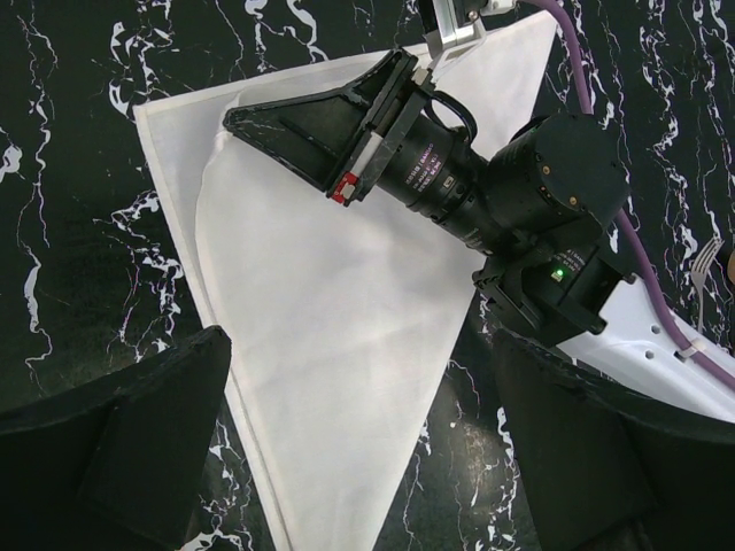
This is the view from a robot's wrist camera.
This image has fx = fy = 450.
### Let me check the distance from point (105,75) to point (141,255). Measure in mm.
149 mm

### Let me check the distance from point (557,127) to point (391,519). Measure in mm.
344 mm

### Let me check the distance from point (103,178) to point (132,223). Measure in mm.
41 mm

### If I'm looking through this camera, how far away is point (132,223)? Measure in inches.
13.9 in

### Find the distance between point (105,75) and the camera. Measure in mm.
357 mm

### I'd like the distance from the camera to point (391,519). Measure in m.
0.396 m

